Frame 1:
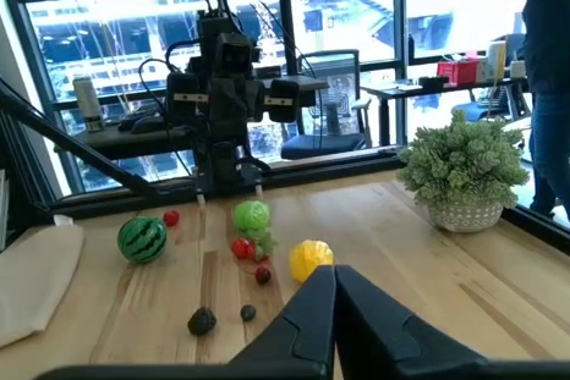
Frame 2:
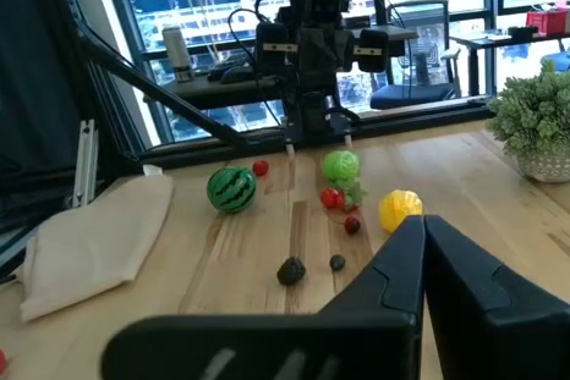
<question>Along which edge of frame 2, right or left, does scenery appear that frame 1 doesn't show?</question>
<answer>left</answer>
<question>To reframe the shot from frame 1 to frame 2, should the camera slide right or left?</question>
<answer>left</answer>
